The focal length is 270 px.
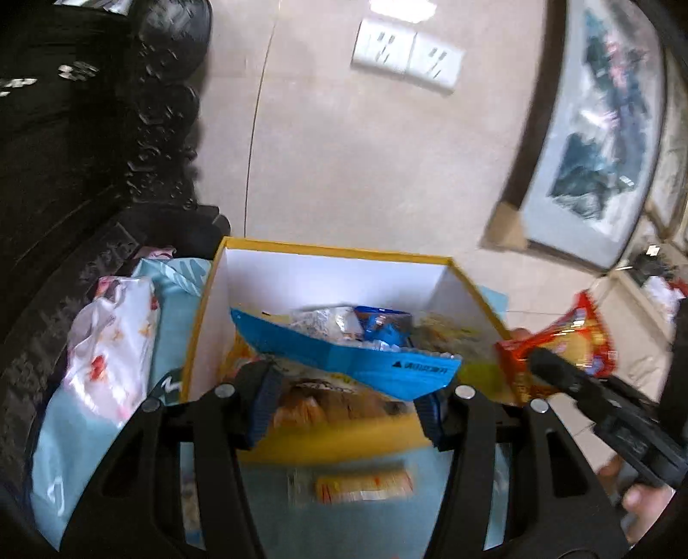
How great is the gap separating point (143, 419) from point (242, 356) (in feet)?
0.738

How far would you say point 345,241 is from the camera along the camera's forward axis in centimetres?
49.0

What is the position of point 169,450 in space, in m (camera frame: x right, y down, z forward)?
(-0.052, 0.053, 0.053)

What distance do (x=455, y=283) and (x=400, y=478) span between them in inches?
10.62

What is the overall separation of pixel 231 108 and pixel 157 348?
0.365 meters

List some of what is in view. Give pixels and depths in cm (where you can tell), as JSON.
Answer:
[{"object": "blue snack packet", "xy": [344, 357], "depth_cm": 7.8}, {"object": "white floral bag", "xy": [112, 344]}, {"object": "small yellow-orange wafer packet", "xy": [366, 486], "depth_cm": 18.5}, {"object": "yellow box", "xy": [336, 250], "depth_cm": 33.1}]

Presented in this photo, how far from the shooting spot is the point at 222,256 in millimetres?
282

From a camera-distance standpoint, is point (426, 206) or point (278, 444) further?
point (426, 206)

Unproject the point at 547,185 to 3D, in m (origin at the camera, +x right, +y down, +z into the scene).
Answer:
(0.416, -0.180, 0.399)

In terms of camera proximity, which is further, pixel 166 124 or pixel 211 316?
pixel 166 124

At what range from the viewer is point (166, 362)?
0.833ft

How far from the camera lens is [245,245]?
0.305 m

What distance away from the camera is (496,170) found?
417 millimetres

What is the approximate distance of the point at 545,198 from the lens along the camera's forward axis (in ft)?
1.364

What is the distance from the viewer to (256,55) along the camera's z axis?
0.925ft

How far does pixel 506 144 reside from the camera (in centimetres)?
38.4

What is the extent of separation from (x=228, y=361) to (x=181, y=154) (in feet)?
0.933
